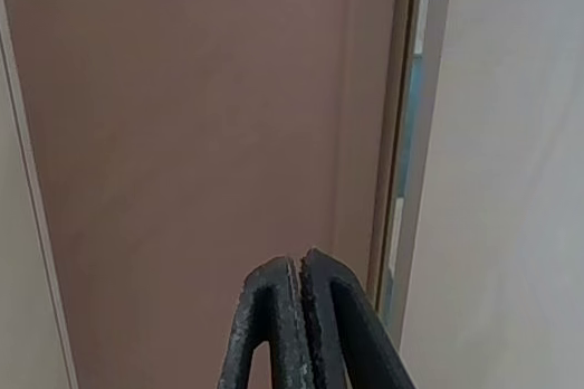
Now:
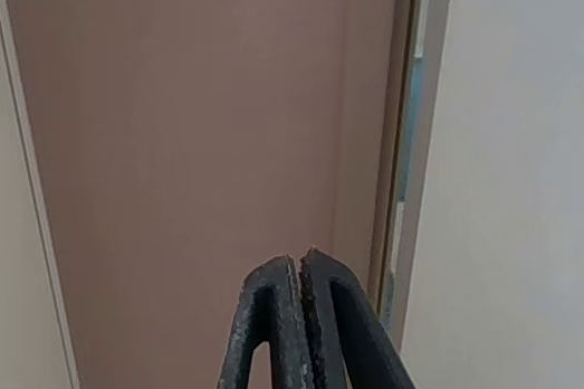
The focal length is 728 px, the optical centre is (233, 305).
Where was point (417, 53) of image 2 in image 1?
[416, 49]
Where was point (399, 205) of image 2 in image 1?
[398, 201]
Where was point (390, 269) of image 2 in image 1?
[388, 267]
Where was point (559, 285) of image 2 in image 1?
[559, 283]
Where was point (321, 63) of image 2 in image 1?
[319, 60]
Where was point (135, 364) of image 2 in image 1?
[133, 363]
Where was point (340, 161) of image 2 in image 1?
[338, 159]
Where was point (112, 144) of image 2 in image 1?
[109, 142]
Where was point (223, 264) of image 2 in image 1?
[222, 262]
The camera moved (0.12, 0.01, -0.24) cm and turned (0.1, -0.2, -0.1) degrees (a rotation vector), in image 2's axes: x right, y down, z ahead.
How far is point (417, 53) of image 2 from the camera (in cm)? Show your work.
Match in image 1: (416, 49)
Lens distortion: small
With the camera's turn undone = (416, 49) rotated by (-0.1, 0.2, 0.1) degrees = (419, 51)
Disparity in x = 419 - 417 = 2 px, too small to triangulate
Estimated depth ≈ 51.5 cm
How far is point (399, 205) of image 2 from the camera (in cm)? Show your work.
Match in image 1: (398, 201)
Lens distortion: small
With the camera's turn undone = (398, 201) rotated by (-0.1, 0.2, 0.1) degrees = (401, 203)
Disparity in x = 401 - 399 = 2 px, too small to triangulate
Estimated depth ≈ 57.6 cm
